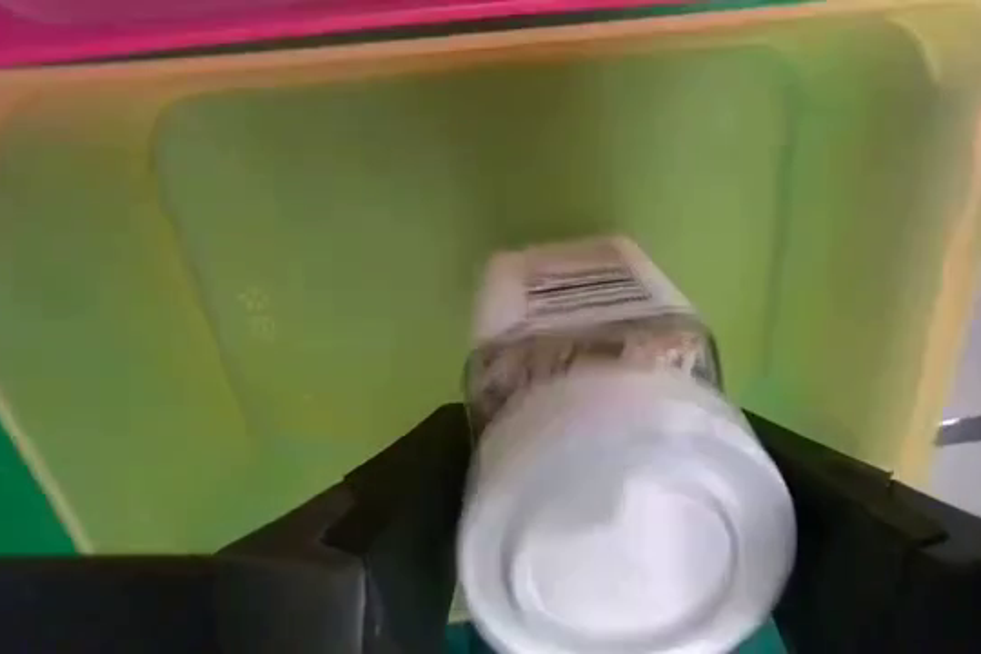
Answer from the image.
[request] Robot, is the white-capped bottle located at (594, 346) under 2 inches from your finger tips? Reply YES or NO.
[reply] YES
